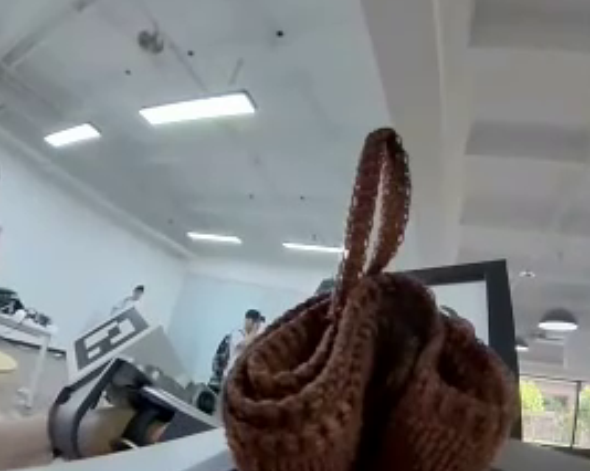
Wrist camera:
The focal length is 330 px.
Compute the depth of the spot at column 564, row 383 in camera coordinates. I need it in cm. Roughly is fine. Answer in a sentence.

The camera's distance to the spot at column 564, row 383 comes out to 568 centimeters.

Does the spot at column 250, row 47 fall at a range of less than 200 centimeters from the camera? Yes or no?

No

Is the spot at column 279, row 173 farther from the camera than the spot at column 230, row 253, or is it the other way around? Answer in a sentence.

For the spot at column 279, row 173 versus the spot at column 230, row 253, the deeper object is the spot at column 230, row 253.

Which of the spot at column 425, row 51 and the spot at column 571, row 29 is at the greater distance from the camera? Answer in a sentence.

Ranking the spot at column 425, row 51 and the spot at column 571, row 29 by depth, the farther comes out as the spot at column 571, row 29.

